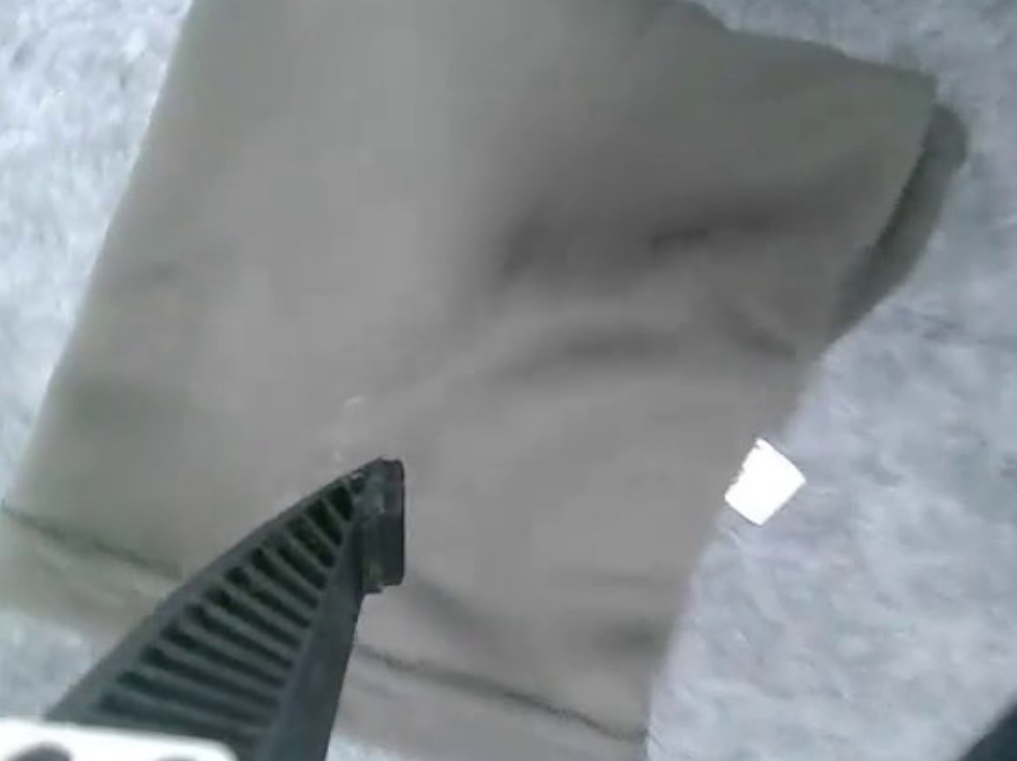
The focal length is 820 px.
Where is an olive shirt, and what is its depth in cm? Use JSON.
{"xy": [464, 261], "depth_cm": 18.5}
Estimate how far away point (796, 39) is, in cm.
16.7
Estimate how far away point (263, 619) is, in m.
0.094
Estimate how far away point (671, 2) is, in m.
0.171
